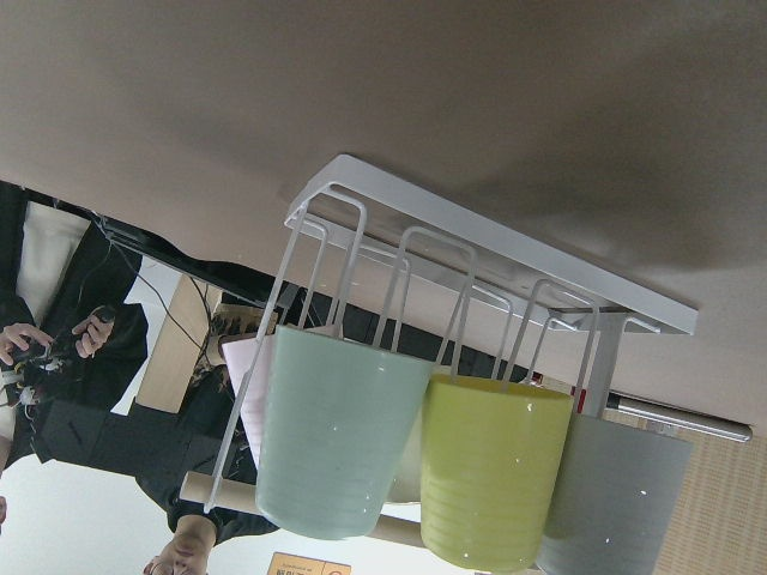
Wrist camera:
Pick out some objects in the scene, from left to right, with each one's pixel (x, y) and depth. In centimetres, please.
1. light green cup: [340, 413], 23.0 cm
2. yellow cup: [490, 460], 24.8 cm
3. gray cup: [617, 488], 26.4 cm
4. white metal cup rack: [666, 304], 31.1 cm

